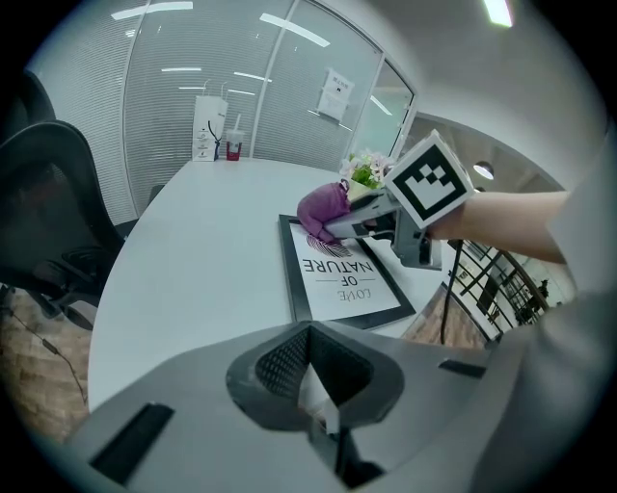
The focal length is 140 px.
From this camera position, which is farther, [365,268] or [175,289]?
[365,268]

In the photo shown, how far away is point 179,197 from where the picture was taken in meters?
0.23

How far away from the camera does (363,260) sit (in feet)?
0.72

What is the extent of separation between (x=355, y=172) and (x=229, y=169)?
1.447ft

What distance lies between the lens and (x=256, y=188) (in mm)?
363

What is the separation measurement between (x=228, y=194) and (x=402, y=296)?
377mm

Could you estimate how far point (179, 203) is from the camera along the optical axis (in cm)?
21.9

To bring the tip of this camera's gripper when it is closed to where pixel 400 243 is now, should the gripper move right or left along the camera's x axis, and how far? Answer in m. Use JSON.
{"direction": "right", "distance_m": 0.098}

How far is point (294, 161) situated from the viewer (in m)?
1.39

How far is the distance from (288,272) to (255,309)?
0.05 metres

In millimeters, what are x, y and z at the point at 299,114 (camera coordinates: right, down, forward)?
(-85, -1268, 1089)

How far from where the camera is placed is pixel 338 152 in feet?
5.10

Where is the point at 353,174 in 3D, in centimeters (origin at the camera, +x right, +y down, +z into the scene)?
(14.0, -22.6, 41.3)

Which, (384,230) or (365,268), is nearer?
(384,230)

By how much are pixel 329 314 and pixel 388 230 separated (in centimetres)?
12.4

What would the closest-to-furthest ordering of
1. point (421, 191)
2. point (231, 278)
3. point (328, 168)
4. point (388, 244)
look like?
point (421, 191)
point (231, 278)
point (388, 244)
point (328, 168)

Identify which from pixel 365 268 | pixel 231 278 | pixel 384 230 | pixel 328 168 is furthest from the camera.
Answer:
pixel 328 168

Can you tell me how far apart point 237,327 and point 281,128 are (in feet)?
5.14

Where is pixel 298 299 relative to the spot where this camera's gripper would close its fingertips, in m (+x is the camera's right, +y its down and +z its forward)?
(-0.018, -0.003, 0.026)

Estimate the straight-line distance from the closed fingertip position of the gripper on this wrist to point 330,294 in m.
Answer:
0.04

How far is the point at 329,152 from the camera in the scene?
149.9cm

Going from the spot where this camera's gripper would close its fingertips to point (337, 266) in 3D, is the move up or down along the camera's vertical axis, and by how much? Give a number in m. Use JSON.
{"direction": "up", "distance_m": 0.028}

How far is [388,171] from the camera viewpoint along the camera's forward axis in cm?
36.1

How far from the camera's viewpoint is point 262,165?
2.110 feet

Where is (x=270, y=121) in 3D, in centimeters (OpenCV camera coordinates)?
(-33.8, -112.7, 103.7)

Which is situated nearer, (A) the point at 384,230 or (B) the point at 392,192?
(B) the point at 392,192

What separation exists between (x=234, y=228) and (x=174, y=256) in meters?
0.09
